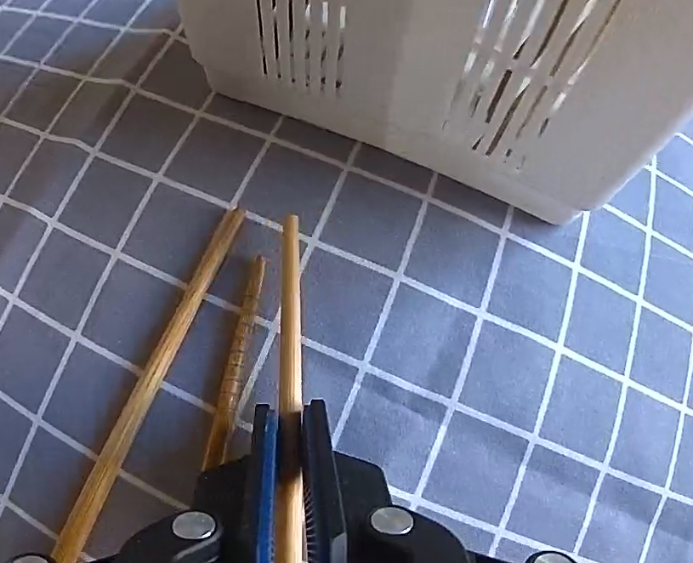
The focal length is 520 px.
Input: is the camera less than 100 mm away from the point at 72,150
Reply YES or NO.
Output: NO
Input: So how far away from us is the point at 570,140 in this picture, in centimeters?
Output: 11.8 cm
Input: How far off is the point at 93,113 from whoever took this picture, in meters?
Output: 0.162 m
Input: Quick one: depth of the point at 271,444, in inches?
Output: 4.1 in
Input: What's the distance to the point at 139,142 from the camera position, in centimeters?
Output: 15.8 cm
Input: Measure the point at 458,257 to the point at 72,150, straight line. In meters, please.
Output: 0.130 m
